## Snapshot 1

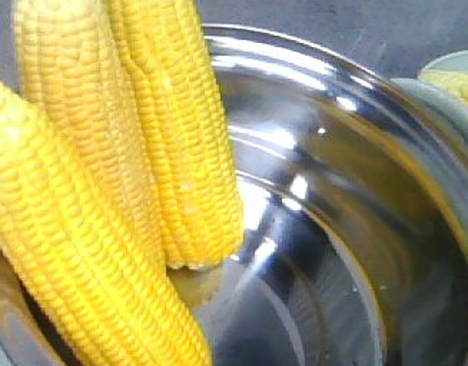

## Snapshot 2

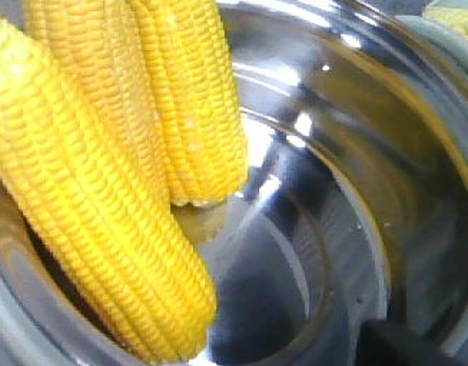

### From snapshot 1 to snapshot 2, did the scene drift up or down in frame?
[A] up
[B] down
A

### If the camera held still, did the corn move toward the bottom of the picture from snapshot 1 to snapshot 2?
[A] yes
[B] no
B

